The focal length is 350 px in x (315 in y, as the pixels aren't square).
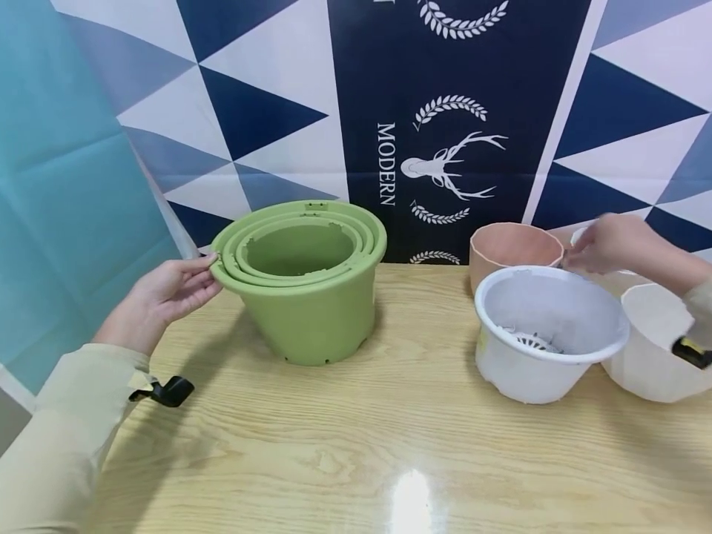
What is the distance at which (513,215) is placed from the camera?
588 mm

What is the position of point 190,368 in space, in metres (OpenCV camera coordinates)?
(-0.251, 0.171, 0.548)

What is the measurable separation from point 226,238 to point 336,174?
0.762ft

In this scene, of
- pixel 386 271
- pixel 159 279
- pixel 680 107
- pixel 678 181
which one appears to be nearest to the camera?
pixel 159 279

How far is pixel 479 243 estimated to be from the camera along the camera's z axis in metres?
0.618

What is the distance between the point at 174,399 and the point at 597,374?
1.722 ft

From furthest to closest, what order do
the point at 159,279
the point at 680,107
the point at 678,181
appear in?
the point at 678,181 > the point at 680,107 > the point at 159,279

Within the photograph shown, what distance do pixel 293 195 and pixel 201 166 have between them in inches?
6.31

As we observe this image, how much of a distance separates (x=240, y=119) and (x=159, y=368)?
43.7 centimetres

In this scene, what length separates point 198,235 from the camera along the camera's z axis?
80.2 centimetres

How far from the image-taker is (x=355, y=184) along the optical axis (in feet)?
1.959

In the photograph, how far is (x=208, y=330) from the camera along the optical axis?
24.24 inches

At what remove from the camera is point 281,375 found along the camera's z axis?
522 millimetres

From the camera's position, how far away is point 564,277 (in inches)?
17.76

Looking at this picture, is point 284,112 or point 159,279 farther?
point 284,112

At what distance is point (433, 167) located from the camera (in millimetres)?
555

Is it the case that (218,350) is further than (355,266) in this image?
Yes

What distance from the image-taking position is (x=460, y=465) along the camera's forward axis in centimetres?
39.5

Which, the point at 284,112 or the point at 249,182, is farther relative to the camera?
the point at 249,182

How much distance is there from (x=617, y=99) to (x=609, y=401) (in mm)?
436

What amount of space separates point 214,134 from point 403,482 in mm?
589

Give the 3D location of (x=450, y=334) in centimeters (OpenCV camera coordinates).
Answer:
(15.2, 12.0, 55.4)

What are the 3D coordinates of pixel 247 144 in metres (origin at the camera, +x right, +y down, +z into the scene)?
(-0.172, -0.217, 0.569)
